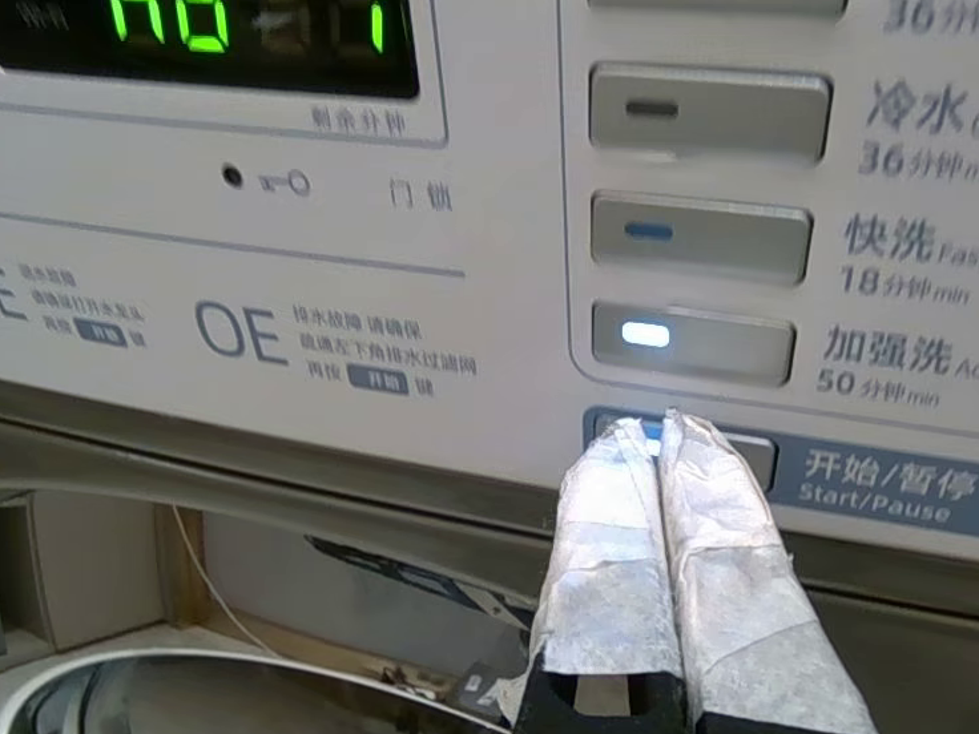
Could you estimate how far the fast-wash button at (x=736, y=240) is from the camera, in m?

0.131 m.

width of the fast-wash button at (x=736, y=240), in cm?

1.0 cm.

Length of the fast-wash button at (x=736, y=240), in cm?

3.4 cm.

